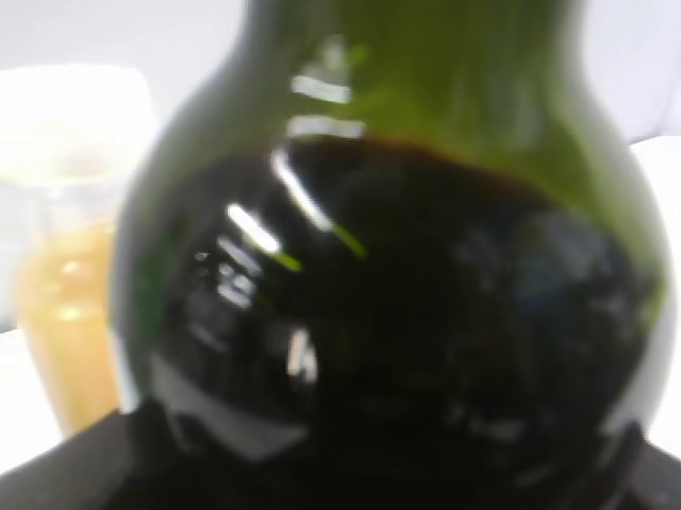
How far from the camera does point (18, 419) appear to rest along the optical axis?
0.673 ft

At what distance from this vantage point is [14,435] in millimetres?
199

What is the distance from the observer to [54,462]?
71 millimetres

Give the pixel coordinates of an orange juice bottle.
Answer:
(65, 309)

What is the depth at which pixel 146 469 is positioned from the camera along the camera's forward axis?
7.3 centimetres

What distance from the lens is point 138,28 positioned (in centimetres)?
27.0

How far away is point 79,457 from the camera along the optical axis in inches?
2.86

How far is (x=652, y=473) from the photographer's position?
0.226ft

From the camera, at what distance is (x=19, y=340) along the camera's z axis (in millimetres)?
243
